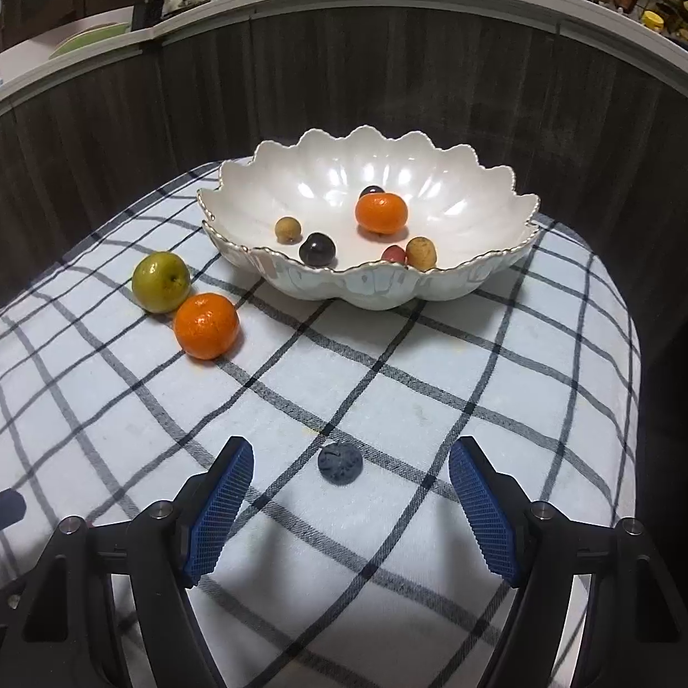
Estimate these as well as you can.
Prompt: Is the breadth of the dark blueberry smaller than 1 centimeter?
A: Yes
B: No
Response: B

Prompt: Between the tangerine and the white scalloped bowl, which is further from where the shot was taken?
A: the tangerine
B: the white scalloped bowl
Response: A

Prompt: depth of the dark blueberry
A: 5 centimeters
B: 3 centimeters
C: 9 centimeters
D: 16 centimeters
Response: D

